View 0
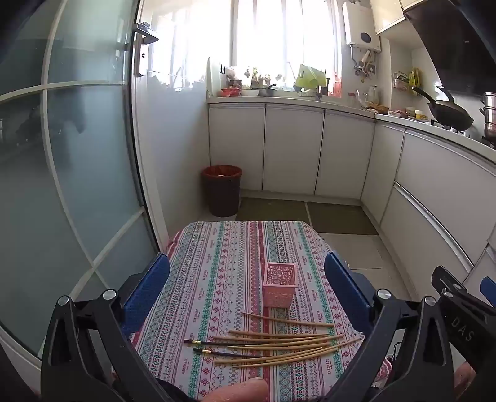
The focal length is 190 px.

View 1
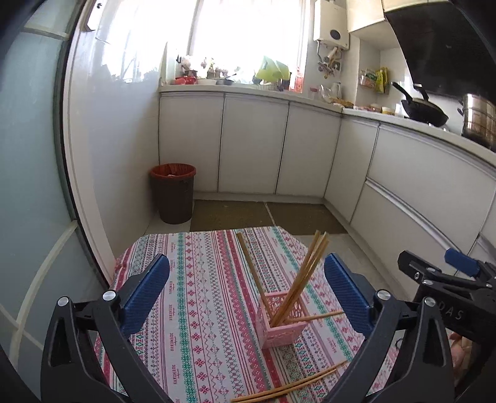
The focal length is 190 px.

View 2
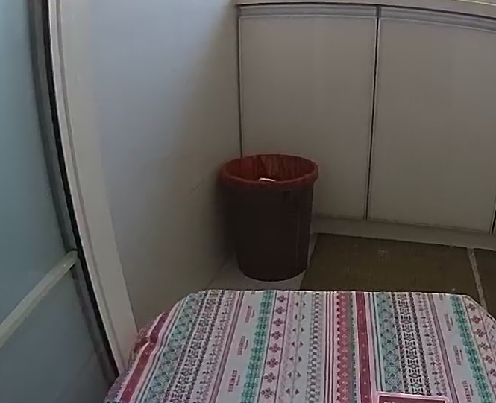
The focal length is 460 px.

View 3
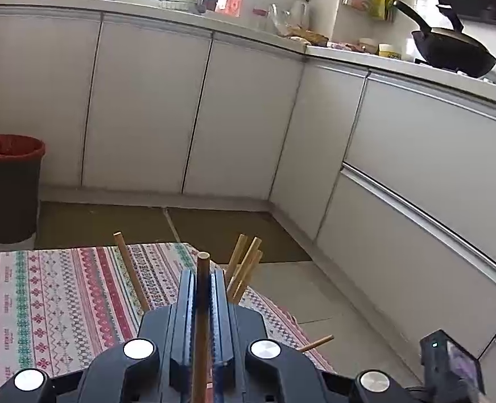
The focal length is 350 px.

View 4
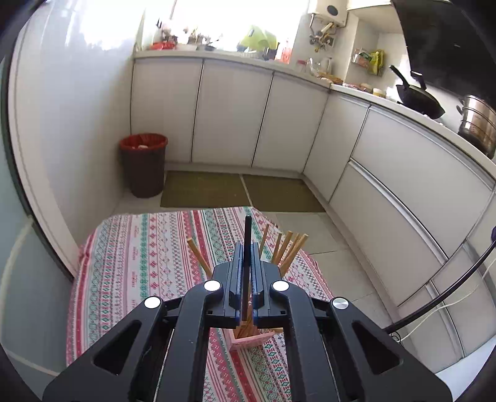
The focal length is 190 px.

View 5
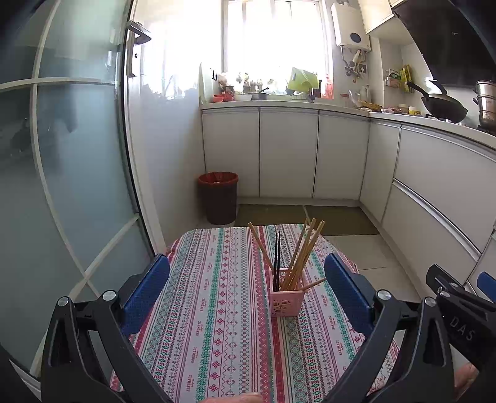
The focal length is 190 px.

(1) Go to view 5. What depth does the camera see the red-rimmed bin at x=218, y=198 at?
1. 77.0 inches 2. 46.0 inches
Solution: 2
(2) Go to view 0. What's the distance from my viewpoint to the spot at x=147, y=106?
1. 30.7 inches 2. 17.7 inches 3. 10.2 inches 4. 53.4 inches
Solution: 2
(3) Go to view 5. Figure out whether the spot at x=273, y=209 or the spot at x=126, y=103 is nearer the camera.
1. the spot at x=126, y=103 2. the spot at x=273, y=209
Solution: 1
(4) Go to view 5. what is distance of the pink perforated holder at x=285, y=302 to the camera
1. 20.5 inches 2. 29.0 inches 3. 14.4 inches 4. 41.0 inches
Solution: 3
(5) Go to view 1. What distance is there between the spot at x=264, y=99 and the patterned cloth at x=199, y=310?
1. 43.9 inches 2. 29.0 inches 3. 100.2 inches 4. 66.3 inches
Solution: 1
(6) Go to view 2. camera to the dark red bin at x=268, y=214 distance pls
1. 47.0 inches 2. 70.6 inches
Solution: 1
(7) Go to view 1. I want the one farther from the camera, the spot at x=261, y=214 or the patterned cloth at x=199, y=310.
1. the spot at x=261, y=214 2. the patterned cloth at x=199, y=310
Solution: 1
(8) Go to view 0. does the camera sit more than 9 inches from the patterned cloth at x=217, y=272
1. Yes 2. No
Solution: 1
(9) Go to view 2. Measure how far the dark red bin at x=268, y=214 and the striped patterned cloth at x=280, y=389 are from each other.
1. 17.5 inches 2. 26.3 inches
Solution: 2
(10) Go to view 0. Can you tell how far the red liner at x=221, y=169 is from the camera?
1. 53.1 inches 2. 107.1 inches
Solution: 1
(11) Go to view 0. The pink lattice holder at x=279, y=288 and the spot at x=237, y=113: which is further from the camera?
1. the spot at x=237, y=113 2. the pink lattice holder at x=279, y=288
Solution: 1
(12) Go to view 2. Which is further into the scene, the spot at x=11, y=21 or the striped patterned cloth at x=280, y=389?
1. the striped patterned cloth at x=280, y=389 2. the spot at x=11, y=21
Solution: 1
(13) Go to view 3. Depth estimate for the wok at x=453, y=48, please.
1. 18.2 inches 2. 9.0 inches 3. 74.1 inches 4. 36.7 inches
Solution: 4
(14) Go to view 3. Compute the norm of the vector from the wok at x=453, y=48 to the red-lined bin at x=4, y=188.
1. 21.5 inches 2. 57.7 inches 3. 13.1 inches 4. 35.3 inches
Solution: 2
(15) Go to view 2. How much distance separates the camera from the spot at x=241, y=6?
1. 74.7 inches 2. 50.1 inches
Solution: 2
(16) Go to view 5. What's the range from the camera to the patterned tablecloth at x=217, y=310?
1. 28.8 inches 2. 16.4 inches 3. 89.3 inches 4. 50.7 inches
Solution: 2
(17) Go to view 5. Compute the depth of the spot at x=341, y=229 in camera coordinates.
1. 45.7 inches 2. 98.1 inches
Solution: 1
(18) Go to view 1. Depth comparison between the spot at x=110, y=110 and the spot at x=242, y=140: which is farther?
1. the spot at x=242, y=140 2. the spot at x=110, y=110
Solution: 1
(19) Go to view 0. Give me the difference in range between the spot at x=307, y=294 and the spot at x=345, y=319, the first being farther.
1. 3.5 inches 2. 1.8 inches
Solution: 1
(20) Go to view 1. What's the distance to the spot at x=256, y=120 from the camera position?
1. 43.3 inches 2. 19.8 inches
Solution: 1
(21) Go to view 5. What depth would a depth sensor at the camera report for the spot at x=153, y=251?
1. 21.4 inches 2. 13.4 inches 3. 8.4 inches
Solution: 1
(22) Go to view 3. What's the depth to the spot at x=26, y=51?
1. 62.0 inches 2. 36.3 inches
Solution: 2
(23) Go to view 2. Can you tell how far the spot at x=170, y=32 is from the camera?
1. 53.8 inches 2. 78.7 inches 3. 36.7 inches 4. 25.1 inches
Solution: 3
